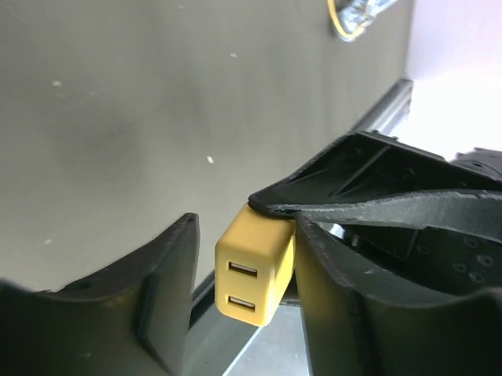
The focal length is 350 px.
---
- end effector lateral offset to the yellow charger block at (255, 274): Right: 0.4 centimetres
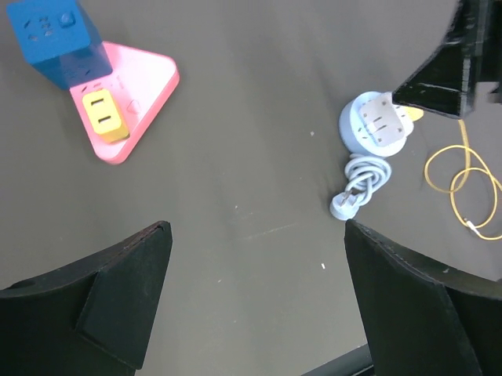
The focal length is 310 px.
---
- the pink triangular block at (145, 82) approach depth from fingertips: 23.0 centimetres
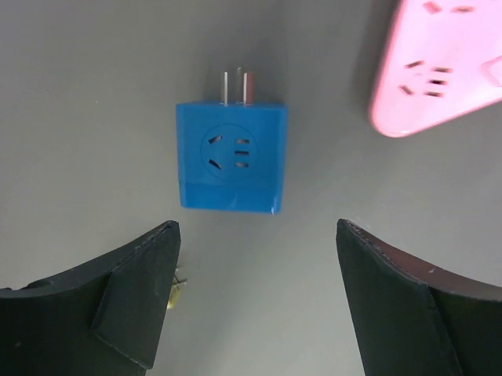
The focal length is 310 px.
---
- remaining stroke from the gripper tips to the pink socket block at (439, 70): 6.9 centimetres
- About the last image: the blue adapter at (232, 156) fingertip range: 3.9 centimetres
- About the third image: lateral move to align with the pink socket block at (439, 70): Right: 9.5 centimetres
